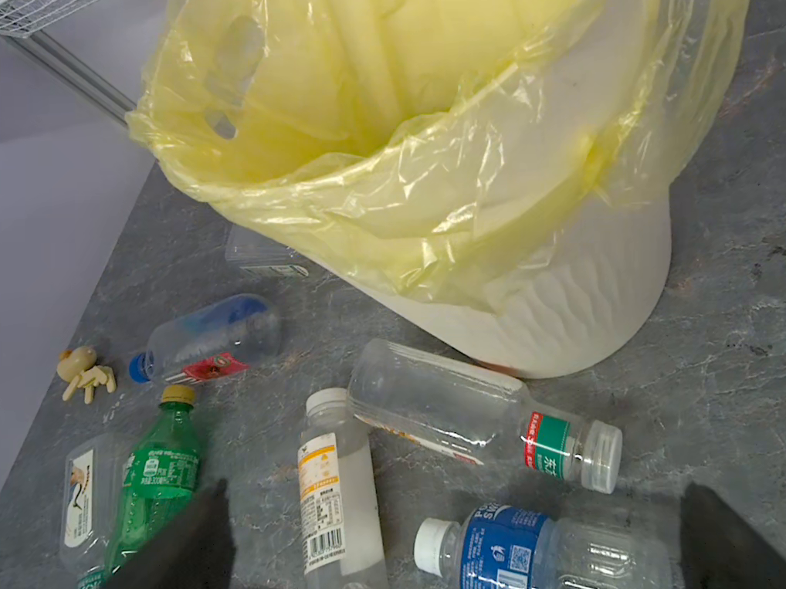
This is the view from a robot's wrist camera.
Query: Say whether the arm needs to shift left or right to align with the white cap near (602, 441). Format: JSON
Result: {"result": "right"}
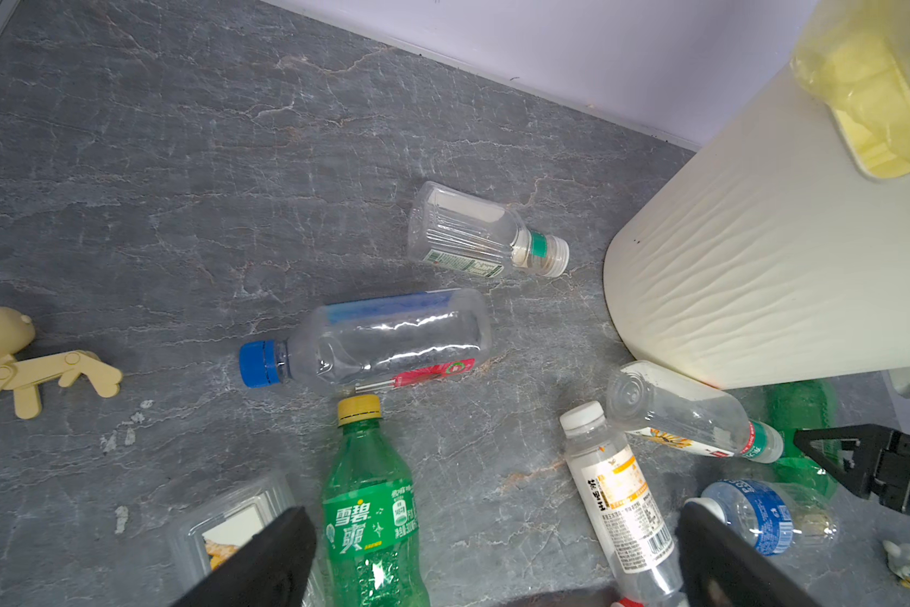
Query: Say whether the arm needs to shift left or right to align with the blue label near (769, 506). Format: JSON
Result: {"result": "right"}
